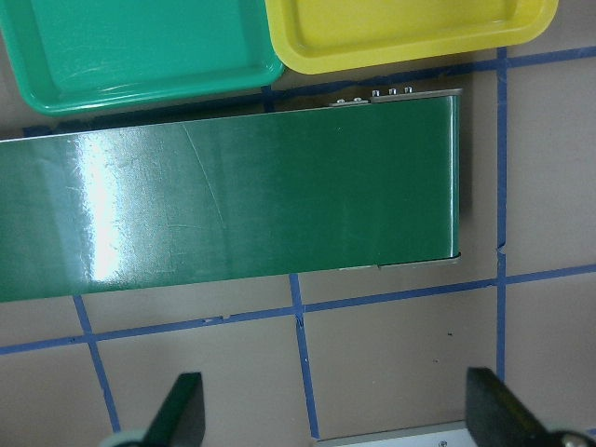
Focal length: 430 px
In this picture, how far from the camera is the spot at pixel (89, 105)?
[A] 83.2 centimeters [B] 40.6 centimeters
B
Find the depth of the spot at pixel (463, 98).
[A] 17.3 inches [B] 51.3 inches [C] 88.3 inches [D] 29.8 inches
A
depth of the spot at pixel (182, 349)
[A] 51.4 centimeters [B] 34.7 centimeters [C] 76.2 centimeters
A
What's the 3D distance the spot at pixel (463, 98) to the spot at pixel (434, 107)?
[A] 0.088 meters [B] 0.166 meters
A
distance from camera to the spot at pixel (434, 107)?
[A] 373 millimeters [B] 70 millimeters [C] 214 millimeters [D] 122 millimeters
A
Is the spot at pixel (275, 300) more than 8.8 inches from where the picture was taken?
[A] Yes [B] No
A
